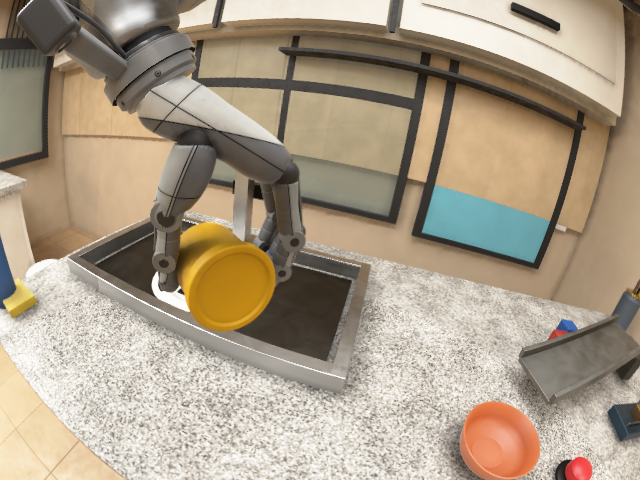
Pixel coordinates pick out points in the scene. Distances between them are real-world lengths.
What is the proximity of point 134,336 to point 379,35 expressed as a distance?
145.4cm

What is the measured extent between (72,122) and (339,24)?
262.6 centimetres

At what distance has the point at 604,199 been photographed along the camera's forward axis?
3.354 feet

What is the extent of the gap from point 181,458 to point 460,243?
1.535m

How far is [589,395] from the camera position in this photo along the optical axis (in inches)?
15.40

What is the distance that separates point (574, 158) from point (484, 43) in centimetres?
82.3

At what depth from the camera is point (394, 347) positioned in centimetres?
54.9

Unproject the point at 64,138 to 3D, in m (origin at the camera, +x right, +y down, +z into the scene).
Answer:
(-2.692, -1.070, 1.995)

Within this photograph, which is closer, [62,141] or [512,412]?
[512,412]

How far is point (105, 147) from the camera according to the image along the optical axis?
73.74 inches

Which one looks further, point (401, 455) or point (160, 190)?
point (401, 455)

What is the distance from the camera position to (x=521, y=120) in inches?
44.05

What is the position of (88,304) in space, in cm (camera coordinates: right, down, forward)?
(-51.5, 14.3, 47.3)

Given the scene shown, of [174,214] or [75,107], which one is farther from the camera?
[75,107]

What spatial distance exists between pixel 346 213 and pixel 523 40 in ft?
4.323

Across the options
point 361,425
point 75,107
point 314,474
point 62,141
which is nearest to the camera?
point 314,474

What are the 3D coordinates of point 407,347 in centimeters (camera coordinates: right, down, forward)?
(18.5, 22.8, 55.3)

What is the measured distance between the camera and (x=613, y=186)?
944mm

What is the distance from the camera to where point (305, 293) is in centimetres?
67.8

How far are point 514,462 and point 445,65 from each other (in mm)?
1526

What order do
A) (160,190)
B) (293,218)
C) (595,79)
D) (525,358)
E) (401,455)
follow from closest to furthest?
(160,190), (293,218), (401,455), (525,358), (595,79)

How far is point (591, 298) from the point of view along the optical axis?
1.021 m

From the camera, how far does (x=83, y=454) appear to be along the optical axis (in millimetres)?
655
